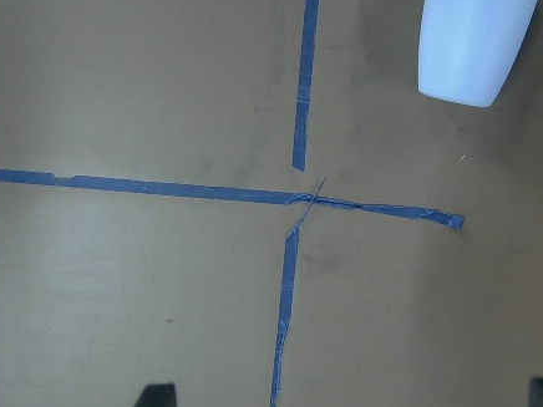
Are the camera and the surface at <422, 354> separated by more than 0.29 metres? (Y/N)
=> Y.
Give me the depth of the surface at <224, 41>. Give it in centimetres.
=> 44.0
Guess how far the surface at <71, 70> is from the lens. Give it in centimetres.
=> 44.8
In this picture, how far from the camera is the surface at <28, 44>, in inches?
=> 17.6
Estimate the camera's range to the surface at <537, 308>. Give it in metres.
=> 0.467
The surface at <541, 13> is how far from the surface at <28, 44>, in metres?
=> 0.392
